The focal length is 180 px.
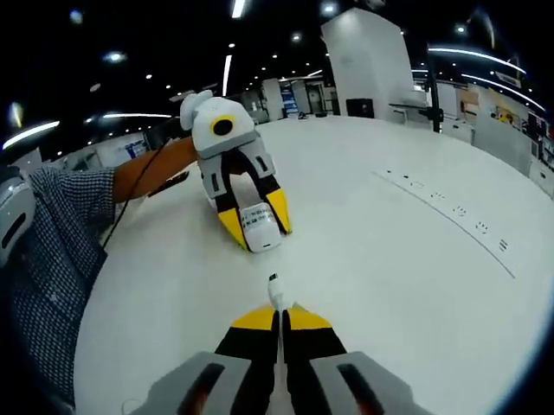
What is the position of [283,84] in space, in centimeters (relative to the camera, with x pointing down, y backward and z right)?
(-469.2, -511.1, 14.6)

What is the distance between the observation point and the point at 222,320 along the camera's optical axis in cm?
13.4

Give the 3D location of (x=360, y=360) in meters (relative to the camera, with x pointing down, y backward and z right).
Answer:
(0.051, -0.046, 0.029)

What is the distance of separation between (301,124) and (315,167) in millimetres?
847

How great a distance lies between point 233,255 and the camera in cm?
20.0

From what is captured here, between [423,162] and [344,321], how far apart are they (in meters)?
0.38

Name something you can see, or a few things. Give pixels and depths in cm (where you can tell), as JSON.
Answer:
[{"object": "charger adapter", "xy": [259, 226], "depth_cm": 17.9}, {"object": "power strip", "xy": [446, 207]}, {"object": "Type-C plug", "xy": [274, 288], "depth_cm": 14.3}]

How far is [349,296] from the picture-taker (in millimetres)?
130

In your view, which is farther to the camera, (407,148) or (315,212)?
(407,148)

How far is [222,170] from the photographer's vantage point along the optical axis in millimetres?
221

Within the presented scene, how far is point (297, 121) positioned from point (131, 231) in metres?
1.26

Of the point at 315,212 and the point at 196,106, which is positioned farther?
the point at 315,212

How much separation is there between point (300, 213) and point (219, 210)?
0.10 meters

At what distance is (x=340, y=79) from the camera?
2226 millimetres

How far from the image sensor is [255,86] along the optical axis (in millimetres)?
5095

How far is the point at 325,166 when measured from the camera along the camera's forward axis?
0.36 m

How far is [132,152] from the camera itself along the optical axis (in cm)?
469.2

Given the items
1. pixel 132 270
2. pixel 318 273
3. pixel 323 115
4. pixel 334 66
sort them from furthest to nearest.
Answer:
pixel 334 66 > pixel 323 115 > pixel 132 270 > pixel 318 273
